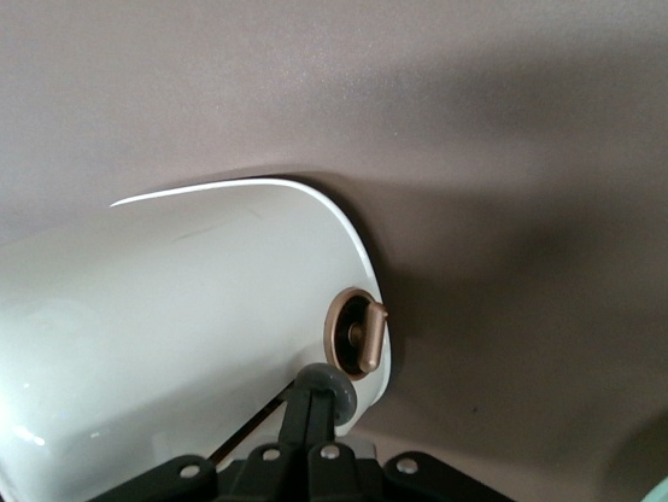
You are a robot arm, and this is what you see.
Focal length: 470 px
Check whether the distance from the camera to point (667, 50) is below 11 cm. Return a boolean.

false

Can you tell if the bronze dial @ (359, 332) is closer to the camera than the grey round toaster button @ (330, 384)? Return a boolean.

false

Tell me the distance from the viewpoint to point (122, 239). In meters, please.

0.174 m

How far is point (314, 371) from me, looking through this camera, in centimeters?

16.1 cm

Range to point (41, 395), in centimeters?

12.0 cm

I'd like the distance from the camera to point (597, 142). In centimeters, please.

16.2 cm

